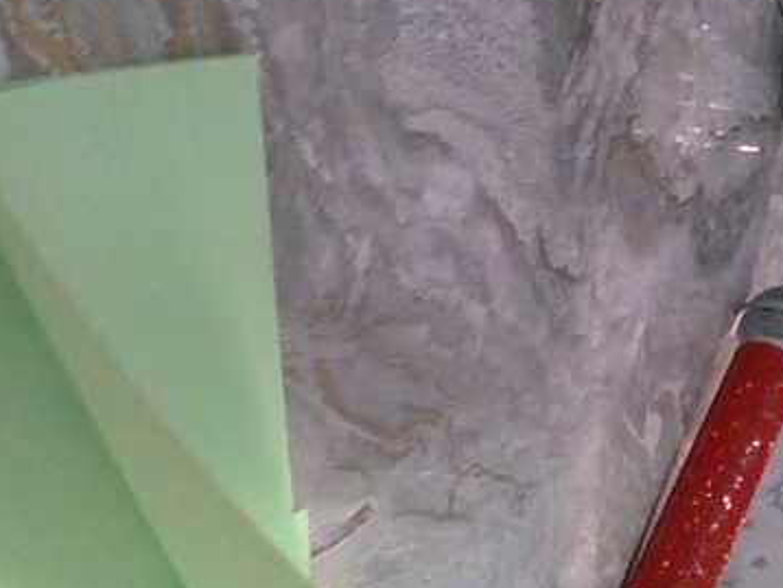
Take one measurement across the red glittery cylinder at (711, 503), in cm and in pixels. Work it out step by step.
Physical size ≈ 3.8 cm
Endpoints: (674, 487), (744, 519)
Apparent size = √((744 − 674)² + (519 − 487)²) = 77 px
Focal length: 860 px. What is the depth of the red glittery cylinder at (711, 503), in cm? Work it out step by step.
Distance = focal length × physical size / apparent size = 860 × 3.8 / 77 = 42.4 cm
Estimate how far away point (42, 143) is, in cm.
13.1
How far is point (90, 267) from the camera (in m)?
0.14
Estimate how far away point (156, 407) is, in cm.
15.9
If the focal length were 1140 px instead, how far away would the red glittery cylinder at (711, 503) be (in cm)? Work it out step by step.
Distance = focal length × physical size / apparent size = 1140 × 3.8 / 77 = 56.3 cm
